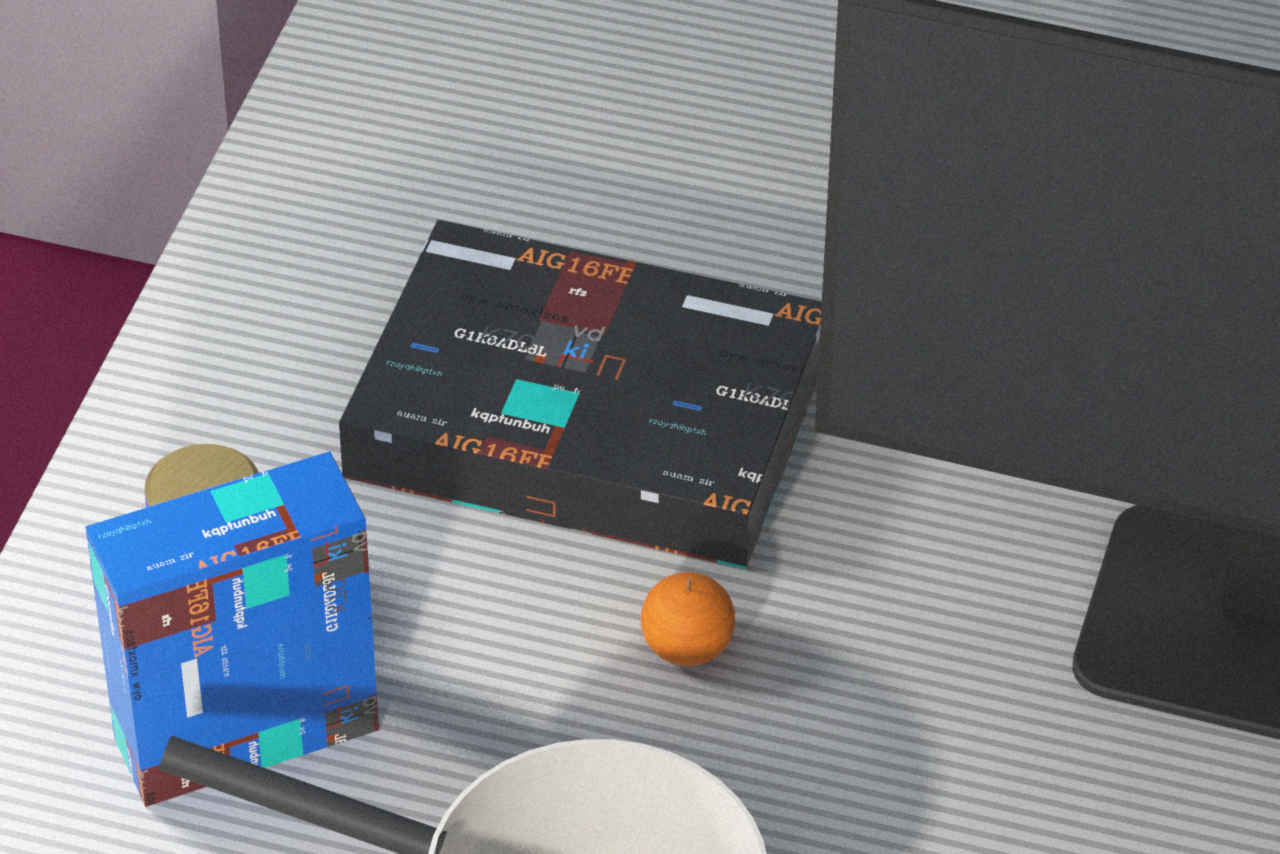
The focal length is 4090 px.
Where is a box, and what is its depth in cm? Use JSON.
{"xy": [237, 621], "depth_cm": 247.0}
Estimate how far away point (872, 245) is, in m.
2.51
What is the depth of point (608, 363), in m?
2.75
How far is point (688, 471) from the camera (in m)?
2.68
